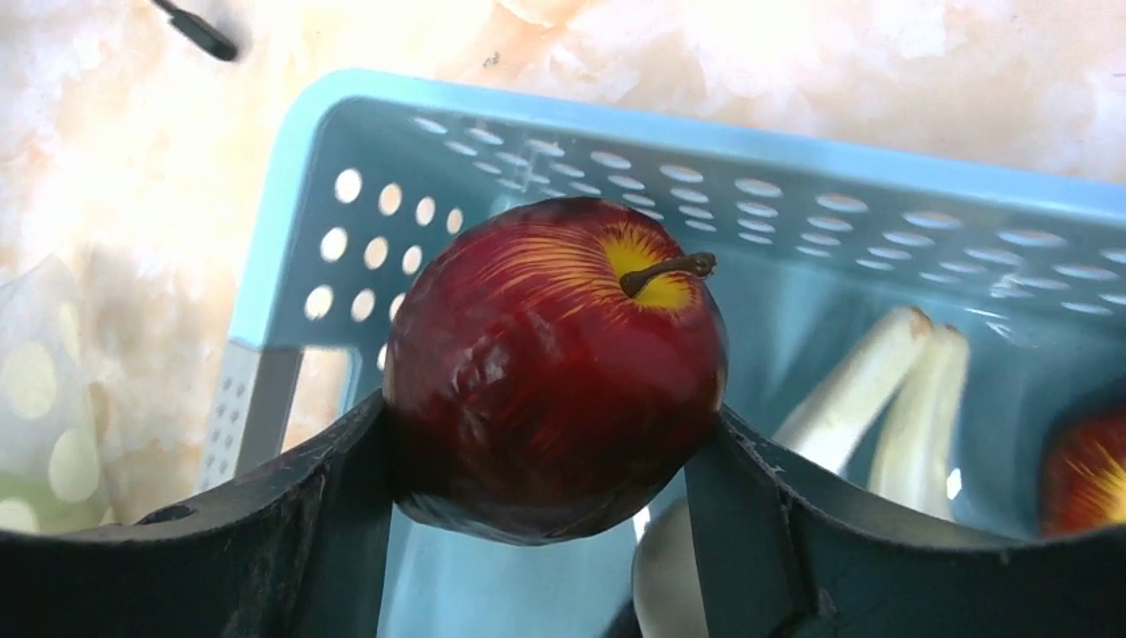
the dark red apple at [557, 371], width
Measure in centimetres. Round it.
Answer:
7
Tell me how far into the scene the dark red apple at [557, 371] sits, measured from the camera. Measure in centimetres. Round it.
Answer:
10
